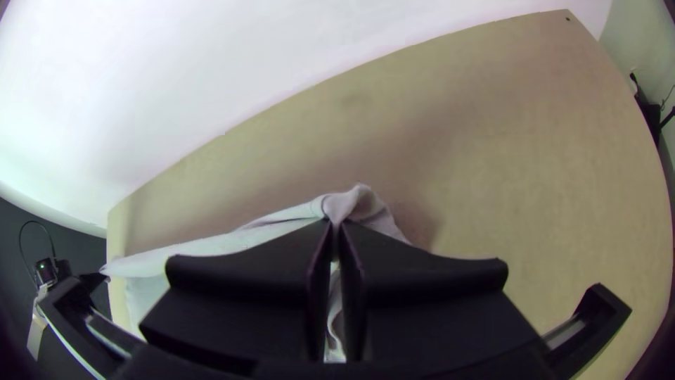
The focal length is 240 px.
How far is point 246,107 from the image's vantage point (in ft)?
0.967

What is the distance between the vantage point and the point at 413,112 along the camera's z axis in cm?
19.9

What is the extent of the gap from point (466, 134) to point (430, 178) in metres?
0.047

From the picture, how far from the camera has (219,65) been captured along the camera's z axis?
234 mm

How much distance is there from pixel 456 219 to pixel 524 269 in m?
0.069

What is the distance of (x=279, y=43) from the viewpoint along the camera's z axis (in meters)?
0.229

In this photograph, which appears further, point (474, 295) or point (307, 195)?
point (307, 195)

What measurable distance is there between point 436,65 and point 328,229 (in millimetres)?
192

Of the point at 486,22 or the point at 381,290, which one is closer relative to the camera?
the point at 381,290

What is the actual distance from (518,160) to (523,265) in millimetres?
79

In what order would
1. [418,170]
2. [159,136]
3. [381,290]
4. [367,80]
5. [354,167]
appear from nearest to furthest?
[381,290] < [418,170] < [354,167] < [367,80] < [159,136]

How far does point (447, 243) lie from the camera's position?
0.504 feet

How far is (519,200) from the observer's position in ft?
0.452

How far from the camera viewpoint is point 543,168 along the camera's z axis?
0.443 ft

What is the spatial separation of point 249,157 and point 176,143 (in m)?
0.169

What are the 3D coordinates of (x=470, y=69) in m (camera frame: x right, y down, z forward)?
(0.123, -0.084, 0.187)

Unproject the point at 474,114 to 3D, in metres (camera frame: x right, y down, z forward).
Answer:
(0.114, -0.038, 0.174)

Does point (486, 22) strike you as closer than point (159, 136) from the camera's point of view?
Yes

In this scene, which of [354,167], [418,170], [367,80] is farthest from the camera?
[367,80]

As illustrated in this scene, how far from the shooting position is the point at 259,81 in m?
0.268

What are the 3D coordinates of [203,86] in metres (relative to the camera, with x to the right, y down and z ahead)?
(-0.162, -0.090, 0.253)

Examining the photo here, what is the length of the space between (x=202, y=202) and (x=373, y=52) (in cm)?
28.2

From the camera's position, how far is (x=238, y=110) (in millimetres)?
298
